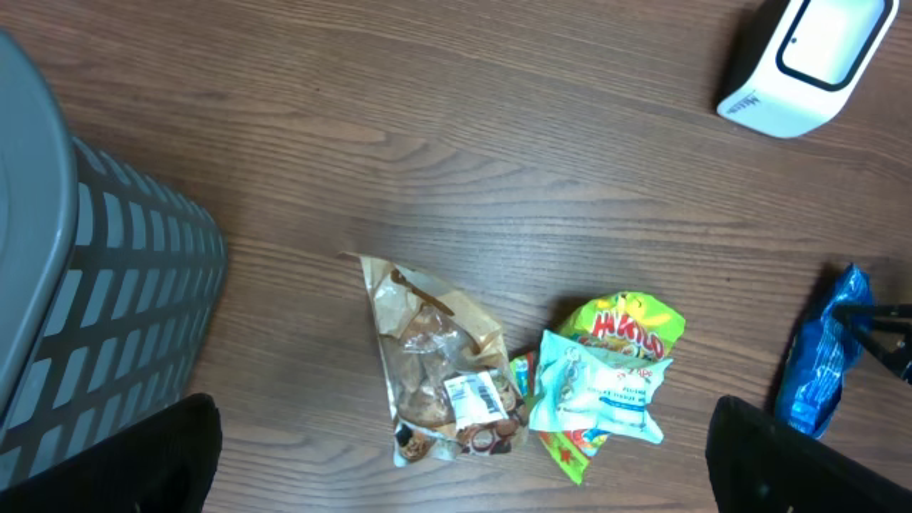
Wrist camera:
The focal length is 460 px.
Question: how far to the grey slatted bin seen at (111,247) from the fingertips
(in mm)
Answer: Roughly 185 millimeters.

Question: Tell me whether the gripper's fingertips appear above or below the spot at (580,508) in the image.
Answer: Above.

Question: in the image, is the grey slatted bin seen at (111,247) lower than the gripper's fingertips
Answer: No.

